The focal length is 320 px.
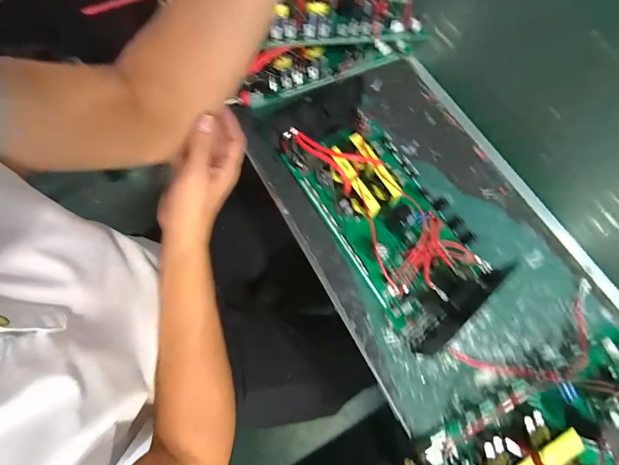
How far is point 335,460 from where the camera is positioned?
94.2 centimetres

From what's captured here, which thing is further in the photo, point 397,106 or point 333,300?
point 397,106

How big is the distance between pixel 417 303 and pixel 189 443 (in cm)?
26.6

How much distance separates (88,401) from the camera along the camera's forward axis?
0.221 m

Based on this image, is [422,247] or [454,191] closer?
[422,247]

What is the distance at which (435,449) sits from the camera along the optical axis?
312 millimetres

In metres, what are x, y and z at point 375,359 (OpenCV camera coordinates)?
(0.073, 0.140, 0.348)

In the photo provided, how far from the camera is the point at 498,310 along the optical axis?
35.6 centimetres

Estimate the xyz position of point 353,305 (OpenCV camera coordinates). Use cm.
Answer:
(5.1, 8.6, 37.1)

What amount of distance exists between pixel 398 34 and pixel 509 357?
41.3cm

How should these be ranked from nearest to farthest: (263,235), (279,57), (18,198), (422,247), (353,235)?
1. (18,198)
2. (422,247)
3. (353,235)
4. (279,57)
5. (263,235)

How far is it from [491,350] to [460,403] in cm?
6.6

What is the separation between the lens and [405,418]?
0.331 metres

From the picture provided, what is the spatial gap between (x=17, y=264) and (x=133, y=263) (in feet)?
0.489

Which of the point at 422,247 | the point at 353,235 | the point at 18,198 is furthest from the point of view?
the point at 353,235

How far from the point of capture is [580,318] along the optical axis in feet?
1.147

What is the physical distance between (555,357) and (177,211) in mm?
429

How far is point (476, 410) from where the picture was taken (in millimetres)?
329

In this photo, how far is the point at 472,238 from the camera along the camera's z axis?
35.9 centimetres

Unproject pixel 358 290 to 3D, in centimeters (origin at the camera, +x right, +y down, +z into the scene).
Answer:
(5.7, 6.8, 37.4)

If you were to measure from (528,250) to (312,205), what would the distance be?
260mm

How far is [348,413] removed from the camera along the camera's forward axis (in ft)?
3.328

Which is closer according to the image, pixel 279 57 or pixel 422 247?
pixel 422 247
